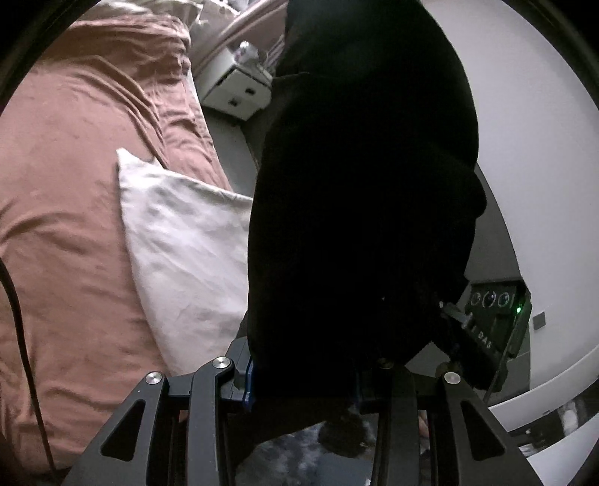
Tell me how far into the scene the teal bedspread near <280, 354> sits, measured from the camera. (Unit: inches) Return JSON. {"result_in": null}
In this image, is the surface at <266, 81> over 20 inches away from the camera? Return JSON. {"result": true}
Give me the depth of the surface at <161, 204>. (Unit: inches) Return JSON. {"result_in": 10.8}
